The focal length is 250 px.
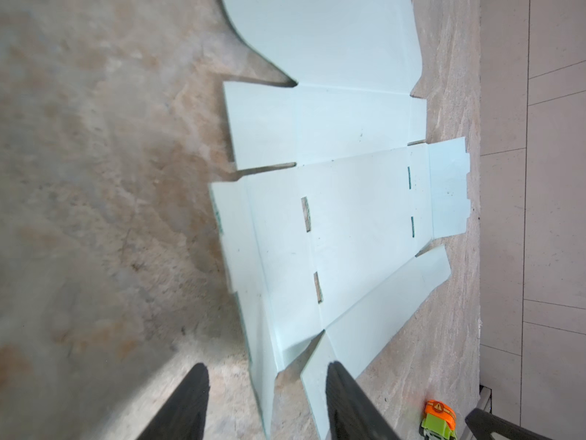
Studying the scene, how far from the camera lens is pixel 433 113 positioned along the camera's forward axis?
297 mm

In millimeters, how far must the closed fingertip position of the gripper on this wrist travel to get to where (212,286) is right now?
43

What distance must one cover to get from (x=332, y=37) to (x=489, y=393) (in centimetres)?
64.2

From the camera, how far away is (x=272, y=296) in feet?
0.432

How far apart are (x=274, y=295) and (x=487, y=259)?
0.512 m

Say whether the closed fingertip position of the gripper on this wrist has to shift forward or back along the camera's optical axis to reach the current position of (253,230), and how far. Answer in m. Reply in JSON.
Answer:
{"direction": "forward", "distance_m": 0.033}

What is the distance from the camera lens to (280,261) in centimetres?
13.6

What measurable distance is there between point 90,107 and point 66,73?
0.011 meters

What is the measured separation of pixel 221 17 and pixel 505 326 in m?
0.618

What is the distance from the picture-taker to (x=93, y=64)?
0.267 feet

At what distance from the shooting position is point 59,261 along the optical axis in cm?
7.3

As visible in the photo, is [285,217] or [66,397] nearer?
[66,397]

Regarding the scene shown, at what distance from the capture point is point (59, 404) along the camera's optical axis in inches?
2.80

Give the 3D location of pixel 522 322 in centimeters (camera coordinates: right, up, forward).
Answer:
(39.7, -16.9, 46.7)

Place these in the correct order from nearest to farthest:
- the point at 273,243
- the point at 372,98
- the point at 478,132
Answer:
the point at 273,243, the point at 372,98, the point at 478,132

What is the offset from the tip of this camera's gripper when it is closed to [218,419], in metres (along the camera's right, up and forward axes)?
(-0.025, -0.035, 0.021)

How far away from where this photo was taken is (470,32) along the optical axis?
387mm

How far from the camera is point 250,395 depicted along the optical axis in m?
0.124

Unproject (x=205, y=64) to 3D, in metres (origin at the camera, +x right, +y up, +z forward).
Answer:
(-0.040, 0.065, 0.110)

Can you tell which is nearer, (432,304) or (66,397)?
(66,397)

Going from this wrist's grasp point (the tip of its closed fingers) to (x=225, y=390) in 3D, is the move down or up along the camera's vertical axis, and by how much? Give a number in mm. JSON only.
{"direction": "down", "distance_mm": 23}

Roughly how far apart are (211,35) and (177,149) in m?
0.053

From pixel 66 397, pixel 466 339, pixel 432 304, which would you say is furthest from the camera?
pixel 466 339

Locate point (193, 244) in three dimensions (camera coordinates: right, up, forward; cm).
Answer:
(-4.5, -1.1, 10.4)

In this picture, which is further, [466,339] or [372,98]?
[466,339]

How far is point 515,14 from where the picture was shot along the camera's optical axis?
0.448 m

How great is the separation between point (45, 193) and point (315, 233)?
0.129 metres
